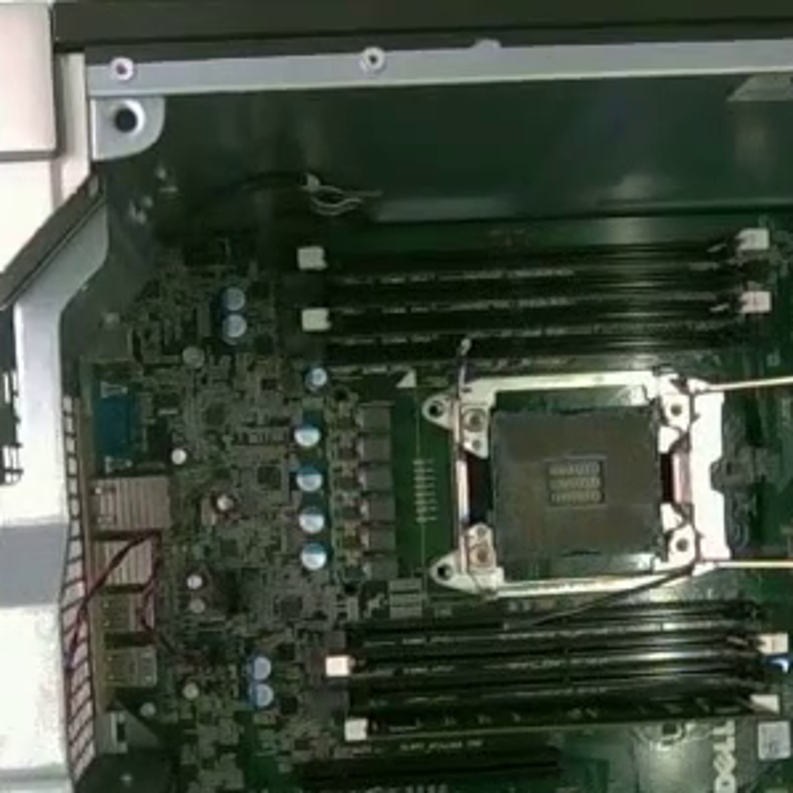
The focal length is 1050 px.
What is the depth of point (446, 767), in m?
0.362
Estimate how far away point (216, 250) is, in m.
0.353
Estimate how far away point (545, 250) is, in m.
0.355
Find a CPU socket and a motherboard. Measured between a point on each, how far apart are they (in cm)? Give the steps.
CPU socket: pixel (584, 473), depth ~ 35.9 cm
Motherboard: pixel (537, 550), depth ~ 36.0 cm
Difference across the image ~ 3.1 cm
Depth difference = 36.0 - 35.9 = 0.1 cm
Total distance = sqrt(difference across the image**2 + depth difference**2) = sqrt(3.1**2 + 0.1**2) = 3.1 cm
